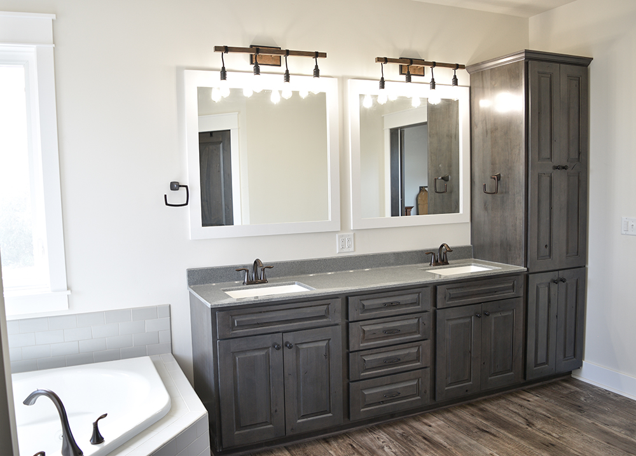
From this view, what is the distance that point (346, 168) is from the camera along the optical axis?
129 inches

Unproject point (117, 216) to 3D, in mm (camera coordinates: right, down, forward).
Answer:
(-1086, -62, 2719)

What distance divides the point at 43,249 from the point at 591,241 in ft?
11.3

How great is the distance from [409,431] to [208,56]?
2414 mm

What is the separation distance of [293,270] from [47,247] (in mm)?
1367

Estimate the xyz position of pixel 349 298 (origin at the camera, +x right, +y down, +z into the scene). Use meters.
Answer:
(0.17, 0.38, 2.73)

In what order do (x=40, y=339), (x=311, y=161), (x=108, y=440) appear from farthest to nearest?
(x=311, y=161) > (x=40, y=339) > (x=108, y=440)

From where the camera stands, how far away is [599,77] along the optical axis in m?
3.36

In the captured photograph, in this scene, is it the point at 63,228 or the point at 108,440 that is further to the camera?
the point at 63,228

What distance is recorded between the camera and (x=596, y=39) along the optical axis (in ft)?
11.0

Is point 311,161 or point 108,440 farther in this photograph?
point 311,161

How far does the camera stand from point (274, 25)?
119 inches

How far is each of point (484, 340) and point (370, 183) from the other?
48.6 inches

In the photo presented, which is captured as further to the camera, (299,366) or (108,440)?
(299,366)

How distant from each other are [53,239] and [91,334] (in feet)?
1.79

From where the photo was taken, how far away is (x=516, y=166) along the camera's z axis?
3281 millimetres

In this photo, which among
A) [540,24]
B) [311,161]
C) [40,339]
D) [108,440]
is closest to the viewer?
[108,440]

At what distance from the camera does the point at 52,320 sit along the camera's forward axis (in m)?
2.59

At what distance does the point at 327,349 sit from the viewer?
2684mm

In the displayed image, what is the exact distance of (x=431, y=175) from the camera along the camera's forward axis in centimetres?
352

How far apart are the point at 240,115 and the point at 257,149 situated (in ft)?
0.72

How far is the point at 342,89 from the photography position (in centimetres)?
324

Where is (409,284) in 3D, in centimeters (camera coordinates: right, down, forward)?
(52, 32, 287)
